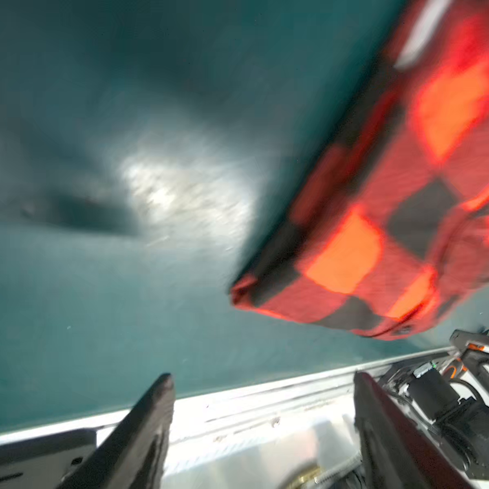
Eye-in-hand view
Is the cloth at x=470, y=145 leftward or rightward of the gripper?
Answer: I'm going with right.
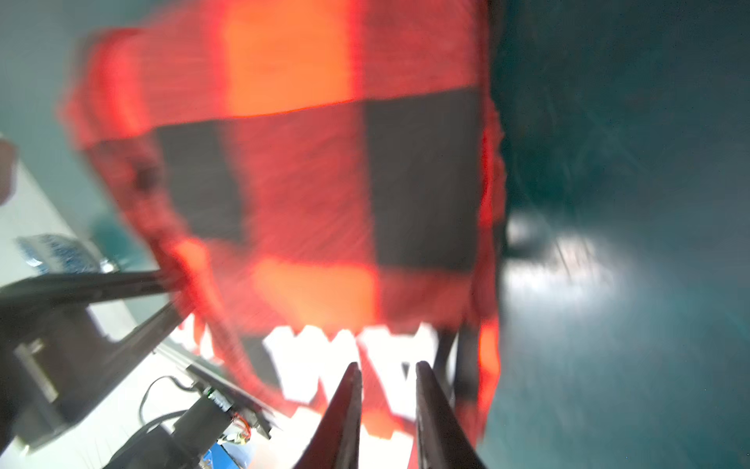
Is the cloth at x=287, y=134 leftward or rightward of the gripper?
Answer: I'm going with left.
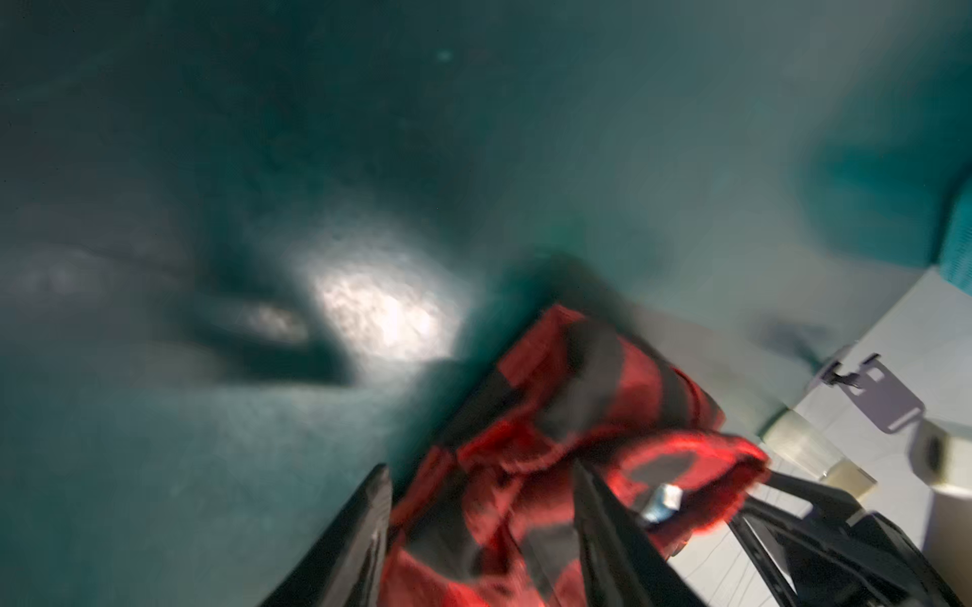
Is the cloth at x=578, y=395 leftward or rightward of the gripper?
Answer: I'm going with right.
